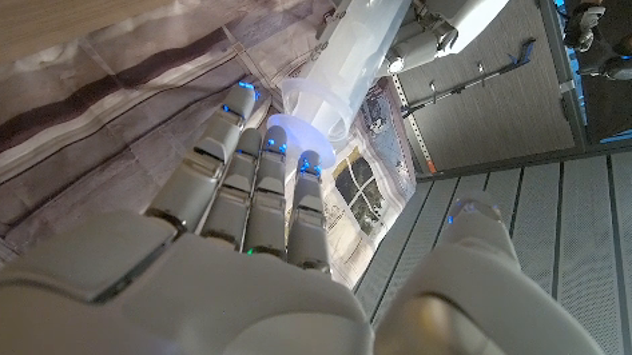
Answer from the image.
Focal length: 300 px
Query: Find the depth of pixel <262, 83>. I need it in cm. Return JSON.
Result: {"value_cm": 75.8}
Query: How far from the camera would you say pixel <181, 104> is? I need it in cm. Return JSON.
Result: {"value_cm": 56.4}
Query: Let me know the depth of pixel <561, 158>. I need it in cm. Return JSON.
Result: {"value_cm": 189.6}
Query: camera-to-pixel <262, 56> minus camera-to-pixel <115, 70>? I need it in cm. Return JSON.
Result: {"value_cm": 27.2}
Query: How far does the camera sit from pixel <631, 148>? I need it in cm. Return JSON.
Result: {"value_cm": 170.1}
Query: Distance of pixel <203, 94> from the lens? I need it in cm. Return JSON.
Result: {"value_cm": 61.4}
